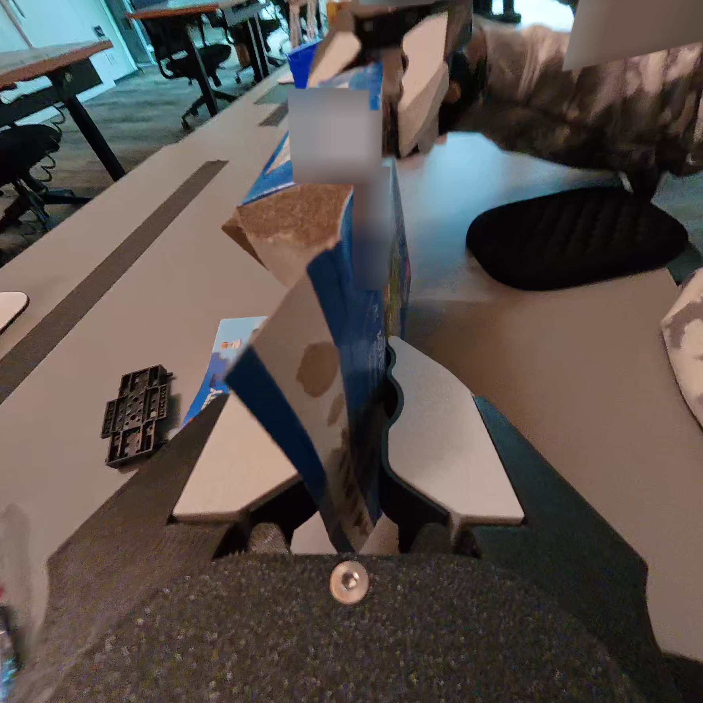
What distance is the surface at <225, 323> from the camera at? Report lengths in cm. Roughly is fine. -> Roughly 31 cm.
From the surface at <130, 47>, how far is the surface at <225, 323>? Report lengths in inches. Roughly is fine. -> Roughly 282 in.
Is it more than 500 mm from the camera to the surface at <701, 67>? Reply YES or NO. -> NO.
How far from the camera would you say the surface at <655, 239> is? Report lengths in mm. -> Roughly 286 mm.
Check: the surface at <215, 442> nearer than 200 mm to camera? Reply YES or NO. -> YES.
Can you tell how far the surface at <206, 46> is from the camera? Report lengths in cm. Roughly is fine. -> Roughly 282 cm.
